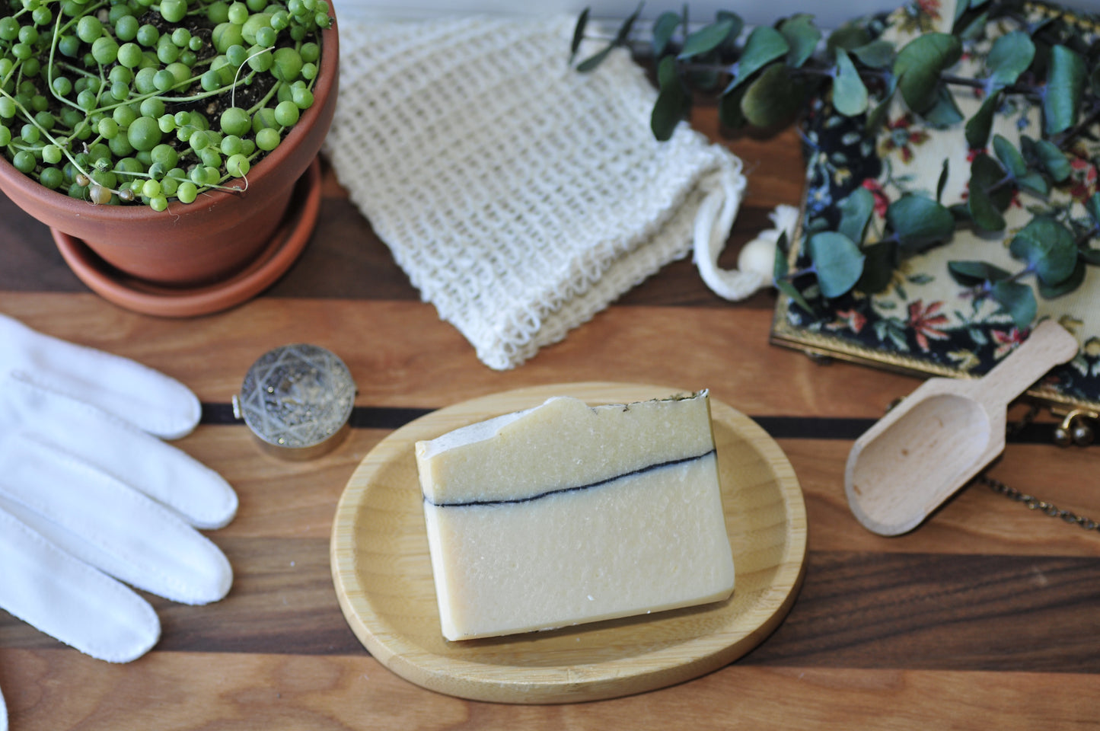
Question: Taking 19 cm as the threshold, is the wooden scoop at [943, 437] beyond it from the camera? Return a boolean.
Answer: True

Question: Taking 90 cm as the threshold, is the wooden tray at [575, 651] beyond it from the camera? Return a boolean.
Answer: False

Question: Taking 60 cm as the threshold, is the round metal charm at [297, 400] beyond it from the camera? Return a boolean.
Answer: False

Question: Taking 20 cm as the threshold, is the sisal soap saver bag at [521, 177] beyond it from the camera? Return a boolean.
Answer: True

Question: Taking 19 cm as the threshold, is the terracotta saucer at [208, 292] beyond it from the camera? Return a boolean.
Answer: True

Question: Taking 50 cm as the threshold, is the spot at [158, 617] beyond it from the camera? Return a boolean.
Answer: False

